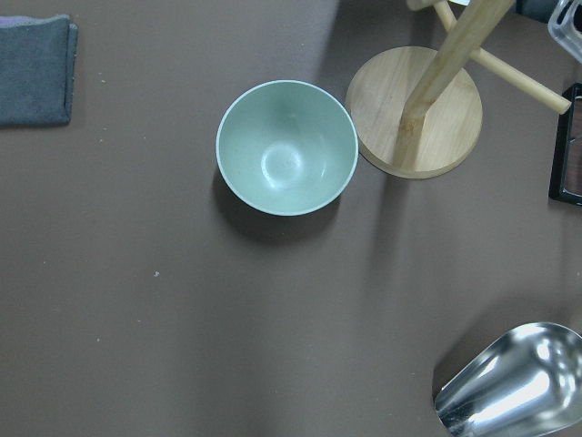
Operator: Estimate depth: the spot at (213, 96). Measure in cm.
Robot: 46.2
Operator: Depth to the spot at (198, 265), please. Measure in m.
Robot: 0.429
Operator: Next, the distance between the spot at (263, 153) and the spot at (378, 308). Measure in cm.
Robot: 19.8
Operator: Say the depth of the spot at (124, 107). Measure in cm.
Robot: 45.8
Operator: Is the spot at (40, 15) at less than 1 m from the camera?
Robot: yes
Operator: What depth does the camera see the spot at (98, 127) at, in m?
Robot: 0.453
